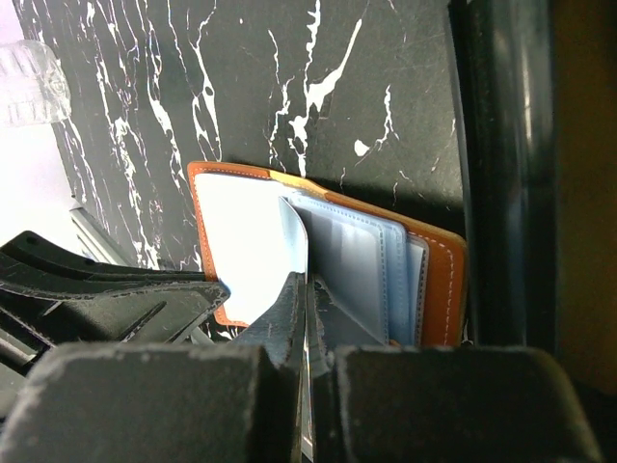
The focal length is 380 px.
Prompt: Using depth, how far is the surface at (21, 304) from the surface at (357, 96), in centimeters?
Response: My estimate is 19 centimeters.

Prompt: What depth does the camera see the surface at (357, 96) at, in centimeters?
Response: About 12 centimeters from the camera.

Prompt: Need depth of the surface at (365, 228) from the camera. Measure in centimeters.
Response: 12 centimeters or so.

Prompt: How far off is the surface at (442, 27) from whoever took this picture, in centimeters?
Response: Estimated at 10 centimeters.

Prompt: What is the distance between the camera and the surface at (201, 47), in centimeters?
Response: Maybe 18 centimeters.

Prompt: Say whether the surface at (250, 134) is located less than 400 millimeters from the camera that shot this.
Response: Yes.

